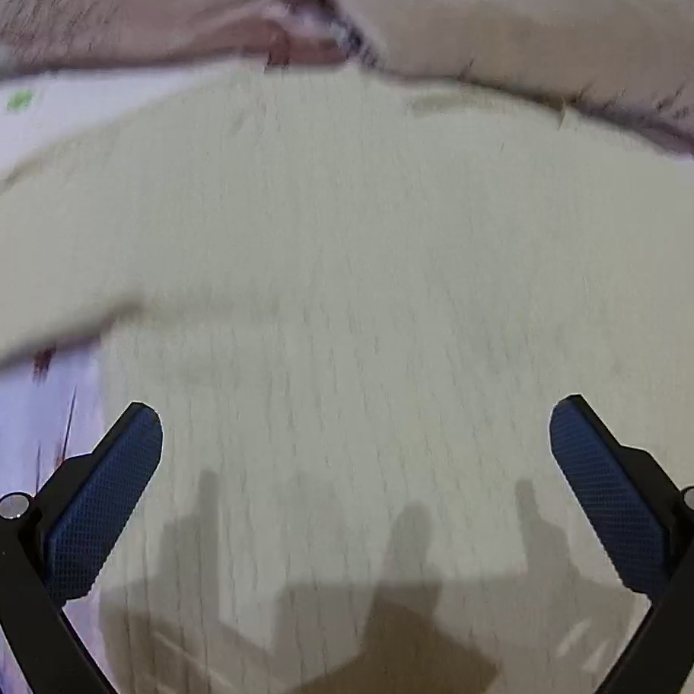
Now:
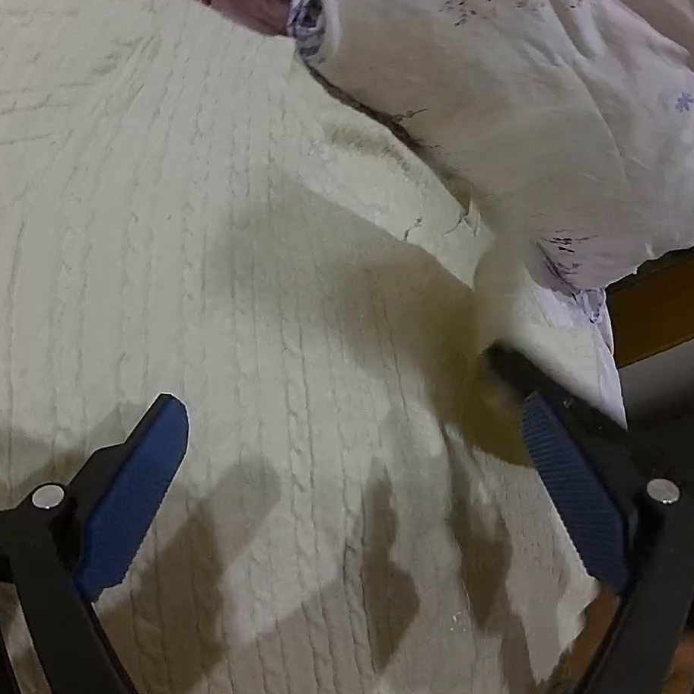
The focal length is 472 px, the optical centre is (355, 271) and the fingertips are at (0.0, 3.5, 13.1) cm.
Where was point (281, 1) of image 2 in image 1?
[332, 42]
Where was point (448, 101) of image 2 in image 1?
[485, 40]
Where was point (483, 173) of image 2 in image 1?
[554, 79]
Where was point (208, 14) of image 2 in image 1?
[288, 76]
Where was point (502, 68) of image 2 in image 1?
out of view
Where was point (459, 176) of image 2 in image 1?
[541, 91]
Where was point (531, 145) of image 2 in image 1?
[567, 37]
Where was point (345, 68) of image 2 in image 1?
[403, 57]
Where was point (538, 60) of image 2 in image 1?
out of view
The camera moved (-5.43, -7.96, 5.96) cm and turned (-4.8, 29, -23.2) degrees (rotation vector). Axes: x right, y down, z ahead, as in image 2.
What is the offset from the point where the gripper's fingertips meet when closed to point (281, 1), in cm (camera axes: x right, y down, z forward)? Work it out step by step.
Match in image 1: (332, 42)
Lens distortion: too large to triangulate
Depth ≈ 23.9 cm
Right of the camera ≈ -4.3 cm
Down from the camera ≈ -15.6 cm
Offset = (right, down, depth) - fingertips = (-4.3, -15.6, 23.9) - (0.0, 3.5, 13.1) = (-4.3, -19.1, 10.8) cm
Would closing now pinch that exact spot? no
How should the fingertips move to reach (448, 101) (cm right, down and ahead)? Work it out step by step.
Match in image 1: (485, 40)
Lens distortion: too large to triangulate
Depth ≈ 27.5 cm
Right of the camera ≈ 5.7 cm
Down from the camera ≈ -10.5 cm
Offset = (right, down, depth) - fingertips = (5.7, -10.5, 27.5) - (0.0, 3.5, 13.1) = (5.7, -14.0, 14.4) cm
Would closing now pinch that exact spot? no
